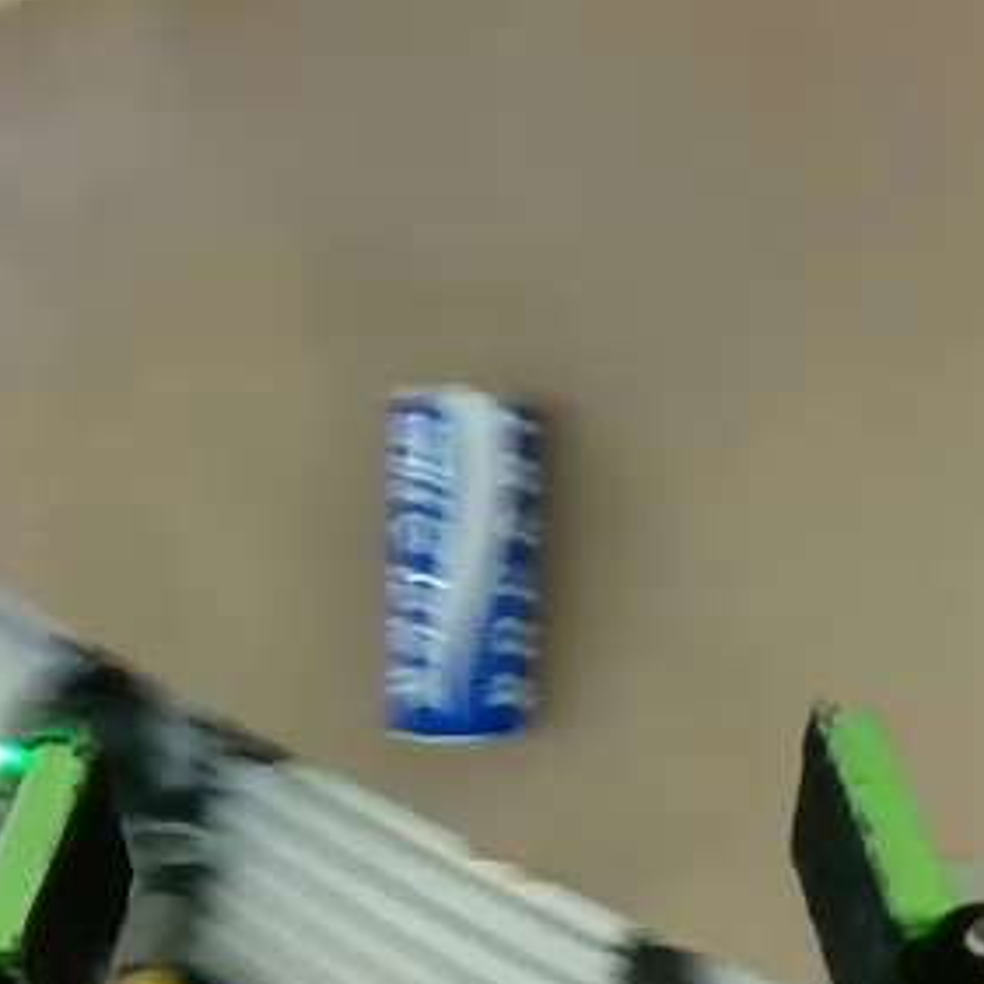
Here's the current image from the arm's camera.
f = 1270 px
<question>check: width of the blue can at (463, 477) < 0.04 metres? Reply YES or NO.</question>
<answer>NO</answer>
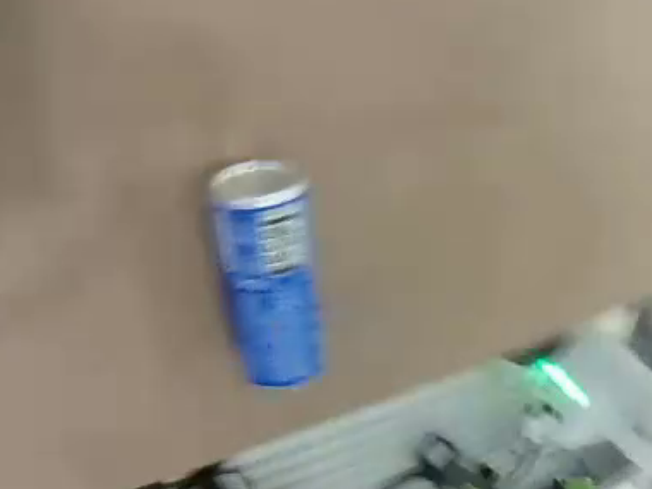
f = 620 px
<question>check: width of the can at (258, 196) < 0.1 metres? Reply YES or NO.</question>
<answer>YES</answer>
